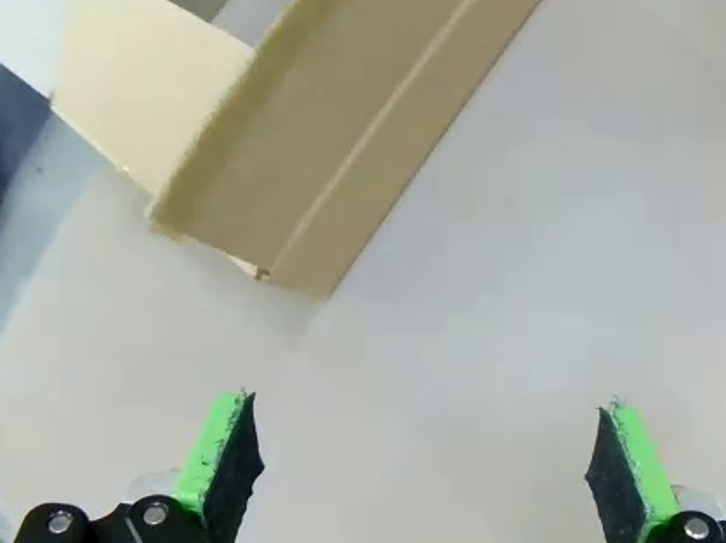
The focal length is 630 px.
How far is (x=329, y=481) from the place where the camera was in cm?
43.9

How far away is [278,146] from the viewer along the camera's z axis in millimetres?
304

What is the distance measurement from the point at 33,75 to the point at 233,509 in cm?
43.6

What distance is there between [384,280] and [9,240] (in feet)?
5.430

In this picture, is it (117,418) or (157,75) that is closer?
(157,75)

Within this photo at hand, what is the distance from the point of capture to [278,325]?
469mm

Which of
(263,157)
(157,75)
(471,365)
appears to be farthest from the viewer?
(471,365)

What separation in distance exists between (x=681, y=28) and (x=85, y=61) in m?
0.445

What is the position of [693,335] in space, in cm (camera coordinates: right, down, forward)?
(22.4, 4.5, 38.6)

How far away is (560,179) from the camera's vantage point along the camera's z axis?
43.0cm

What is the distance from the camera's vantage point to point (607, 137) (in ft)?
1.394

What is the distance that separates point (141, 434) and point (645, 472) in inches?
18.04

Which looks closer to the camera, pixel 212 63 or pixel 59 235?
pixel 212 63

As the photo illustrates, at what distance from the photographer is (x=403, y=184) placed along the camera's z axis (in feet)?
1.489

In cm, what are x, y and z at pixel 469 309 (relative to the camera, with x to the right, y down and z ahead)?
(7.4, 2.7, 43.2)

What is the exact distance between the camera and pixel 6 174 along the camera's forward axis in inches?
69.20

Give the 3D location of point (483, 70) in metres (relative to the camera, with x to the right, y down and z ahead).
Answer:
(0.089, -0.150, 0.447)

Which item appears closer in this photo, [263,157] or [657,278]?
[263,157]

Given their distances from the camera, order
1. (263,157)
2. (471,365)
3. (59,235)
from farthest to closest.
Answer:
(59,235), (471,365), (263,157)

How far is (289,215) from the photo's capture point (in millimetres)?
349

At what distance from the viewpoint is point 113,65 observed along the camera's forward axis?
38.0cm

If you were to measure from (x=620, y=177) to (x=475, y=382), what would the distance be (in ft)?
0.584

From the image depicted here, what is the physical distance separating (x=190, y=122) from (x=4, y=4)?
24.2 cm
